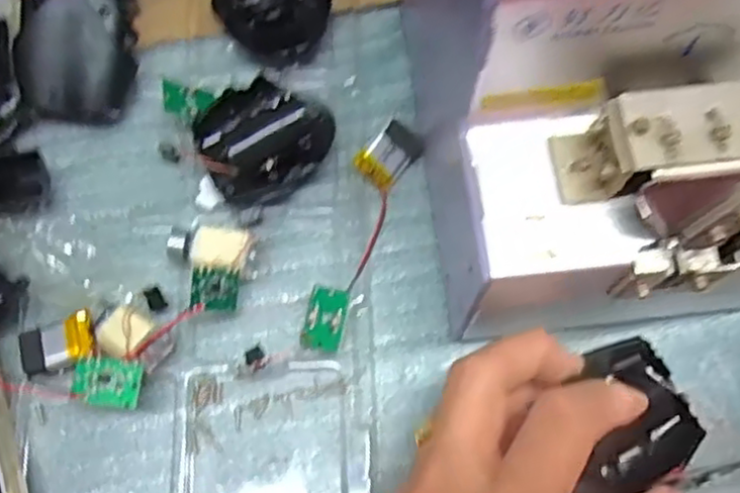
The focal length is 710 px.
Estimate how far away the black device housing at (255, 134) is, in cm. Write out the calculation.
Edge pixels: (211, 187), (324, 105)
Physical span ≈ 6.1 cm
Span in pixels = √((324 − 211)² + (187 − 105)²) = 140 px
Depth = focal length × physical span / span in pixels = 710 × 6.1 / 140 = 30.9 cm
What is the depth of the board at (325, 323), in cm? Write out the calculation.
Edge pixels: (332, 288), (318, 351)
Physical span ≈ 2.7 cm
Span in pixels = √((332 − 318)² + (351 − 288)²) = 65 px
Depth = focal length × physical span / span in pixels = 710 × 2.7 / 65 = 29.5 cm
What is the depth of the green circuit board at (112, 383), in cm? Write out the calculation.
Edge pixels: (71, 383), (143, 383)
Physical span ≈ 2.8 cm
Span in pixels = 143 − 71 = 72 px
Depth = focal length × physical span / span in pixels = 710 × 2.8 / 72 = 27.6 cm
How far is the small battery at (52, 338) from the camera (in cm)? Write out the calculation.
Edge pixels: (20, 360), (93, 330)
Physical span ≈ 3.2 cm
Span in pixels = √((93 − 20)² + (360 − 330)²) = 79 px
Depth = focal length × physical span / span in pixels = 710 × 3.2 / 79 = 28.8 cm
